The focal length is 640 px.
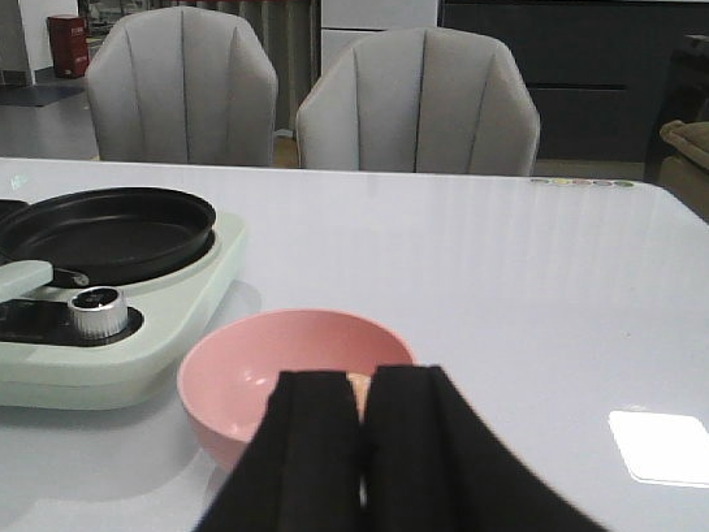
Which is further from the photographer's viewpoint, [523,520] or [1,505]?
[1,505]

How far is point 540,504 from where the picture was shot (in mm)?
74

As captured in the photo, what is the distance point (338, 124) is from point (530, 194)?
566 millimetres

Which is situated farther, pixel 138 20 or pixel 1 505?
pixel 138 20

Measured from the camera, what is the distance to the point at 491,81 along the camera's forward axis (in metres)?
1.253

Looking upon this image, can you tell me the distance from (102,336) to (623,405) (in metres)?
0.338

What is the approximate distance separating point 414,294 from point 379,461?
48.5cm

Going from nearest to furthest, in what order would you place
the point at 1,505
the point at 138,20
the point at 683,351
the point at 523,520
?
the point at 523,520 < the point at 1,505 < the point at 683,351 < the point at 138,20

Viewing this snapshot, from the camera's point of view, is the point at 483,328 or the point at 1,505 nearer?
the point at 1,505

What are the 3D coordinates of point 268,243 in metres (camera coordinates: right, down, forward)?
(-0.090, -0.023, 0.667)

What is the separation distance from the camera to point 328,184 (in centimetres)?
85.3

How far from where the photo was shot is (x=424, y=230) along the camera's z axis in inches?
28.01

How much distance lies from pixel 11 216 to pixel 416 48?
1000 millimetres

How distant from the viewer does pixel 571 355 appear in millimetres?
489

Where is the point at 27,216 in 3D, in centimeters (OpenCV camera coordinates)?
(-26.4, -4.0, 51.7)

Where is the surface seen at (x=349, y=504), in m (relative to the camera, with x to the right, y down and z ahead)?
(-0.001, 0.029, 0.080)

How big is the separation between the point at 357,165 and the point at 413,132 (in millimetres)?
138

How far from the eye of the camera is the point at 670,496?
0.363 meters

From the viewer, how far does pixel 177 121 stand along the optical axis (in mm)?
1755

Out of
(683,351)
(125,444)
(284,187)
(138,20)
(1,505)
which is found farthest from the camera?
(138,20)

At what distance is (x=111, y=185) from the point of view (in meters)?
0.828

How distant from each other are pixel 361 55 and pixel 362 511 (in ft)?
4.292

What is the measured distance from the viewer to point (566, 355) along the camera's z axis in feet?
1.605
